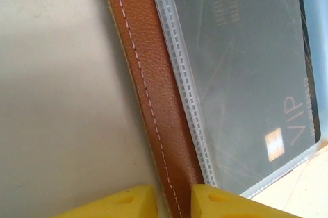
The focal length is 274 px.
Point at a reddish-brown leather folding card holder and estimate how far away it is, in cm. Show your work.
Pixel: (144, 68)
Edge pixels: (133, 84), (173, 73)
Apparent span = √((173 - 133)² + (84 - 73)²) = 41 px
Real span ≈ 1.2 cm
Distance = focal length × real span / apparent span = 274 × 1.2 / 41 = 8.0 cm
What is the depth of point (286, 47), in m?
0.100
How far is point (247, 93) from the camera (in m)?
0.095
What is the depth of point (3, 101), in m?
0.071
